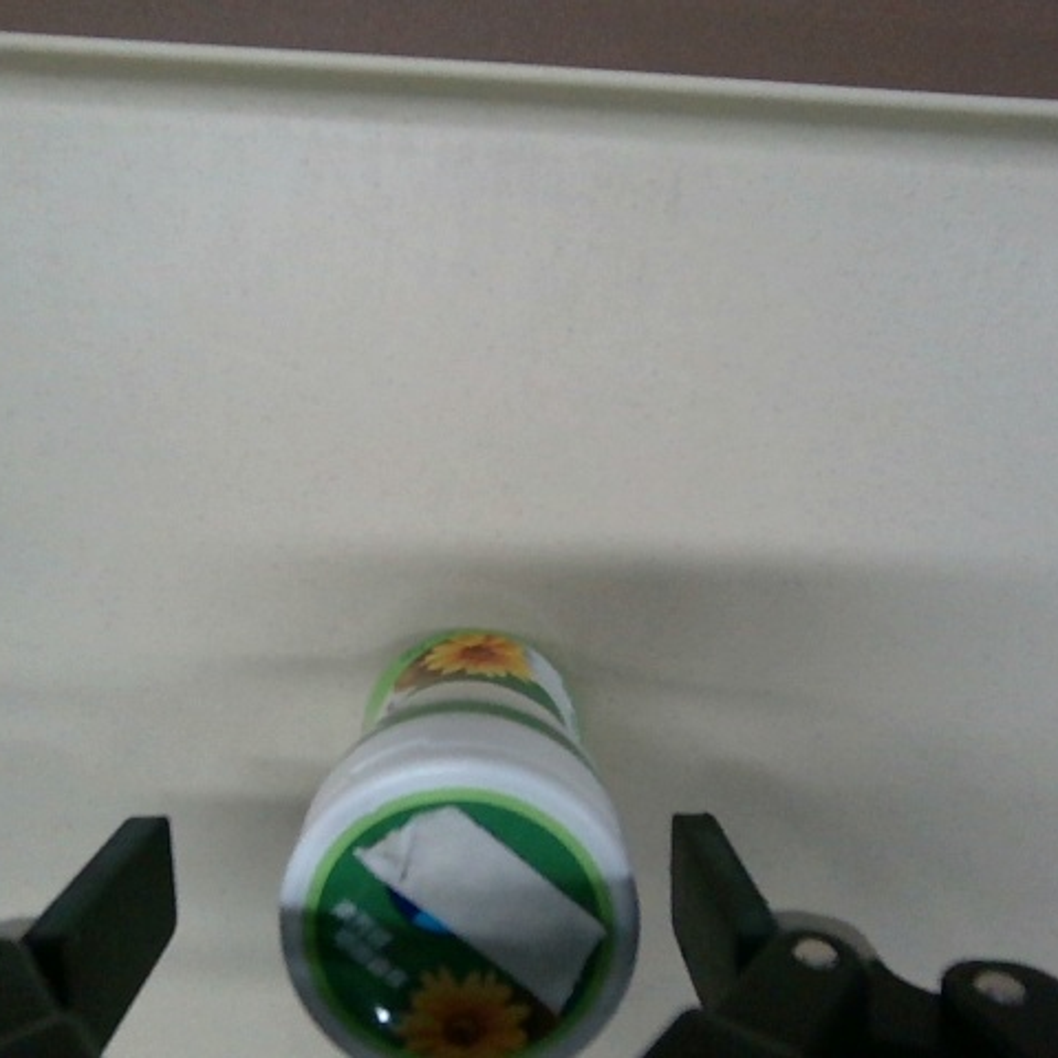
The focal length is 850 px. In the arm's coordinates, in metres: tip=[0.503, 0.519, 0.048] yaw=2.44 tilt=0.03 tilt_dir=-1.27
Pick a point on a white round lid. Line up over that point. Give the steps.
White round lid: at (457, 884)
Where the gripper would land: (426, 821)
Error right in the picture ≈ 0.007 m
Error up in the picture ≈ 0.004 m
Picture right, in the arm's axes = (cos(yaw), sin(yaw)) = (cos(2.44), sin(2.44)) = (-0.764, 0.645)
Picture up, in the arm's axes = (-sin(yaw), cos(yaw)) = (-0.645, -0.764)
Move = error right × picture right + error up × picture up = 0.007 × (-0.764, 0.645) + 0.004 × (-0.645, -0.764) = (-0.008, 0.001) m
New position = tip + move = (0.503, 0.519) + (-0.008, 0.001) = (0.495, 0.520) m
Distance to move = √((-0.008)² + 0.001²) = 0.008 m
Lined up before the move (within 0.02 m)? 0.008 < 0.02, so yes
